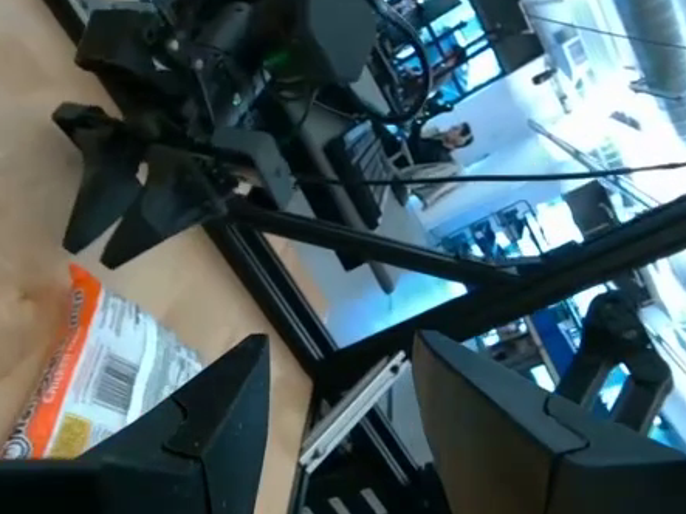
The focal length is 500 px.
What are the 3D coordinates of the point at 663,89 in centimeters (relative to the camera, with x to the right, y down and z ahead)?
(240.1, -126.8, 402.8)

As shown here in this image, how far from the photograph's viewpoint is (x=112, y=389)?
25.3cm

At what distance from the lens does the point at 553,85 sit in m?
4.576

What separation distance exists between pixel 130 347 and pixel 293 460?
22.7 cm

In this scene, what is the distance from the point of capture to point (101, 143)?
0.305 m

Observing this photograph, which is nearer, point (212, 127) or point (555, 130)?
point (212, 127)

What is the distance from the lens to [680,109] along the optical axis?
13.003 feet

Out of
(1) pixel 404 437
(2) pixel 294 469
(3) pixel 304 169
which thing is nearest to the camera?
(2) pixel 294 469

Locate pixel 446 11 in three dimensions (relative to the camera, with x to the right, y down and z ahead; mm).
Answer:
(853, -2050, 4291)

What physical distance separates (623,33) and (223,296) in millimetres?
4647

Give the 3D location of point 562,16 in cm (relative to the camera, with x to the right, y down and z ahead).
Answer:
(181.3, -200.5, 436.4)

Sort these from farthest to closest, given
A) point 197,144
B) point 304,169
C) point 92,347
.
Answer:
point 304,169, point 197,144, point 92,347

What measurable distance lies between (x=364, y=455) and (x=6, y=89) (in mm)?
507

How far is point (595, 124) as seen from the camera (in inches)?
182.49

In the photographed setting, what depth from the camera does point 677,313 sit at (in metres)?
4.646

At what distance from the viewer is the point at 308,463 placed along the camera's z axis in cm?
46.0

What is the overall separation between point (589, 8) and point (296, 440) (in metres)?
4.828

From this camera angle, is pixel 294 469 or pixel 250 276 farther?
pixel 250 276

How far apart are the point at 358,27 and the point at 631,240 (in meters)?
0.319

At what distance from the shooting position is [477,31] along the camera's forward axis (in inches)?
171.10

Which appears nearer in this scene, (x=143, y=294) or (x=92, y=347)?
(x=92, y=347)

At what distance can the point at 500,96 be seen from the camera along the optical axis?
4644mm

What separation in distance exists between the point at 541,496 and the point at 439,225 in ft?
15.780
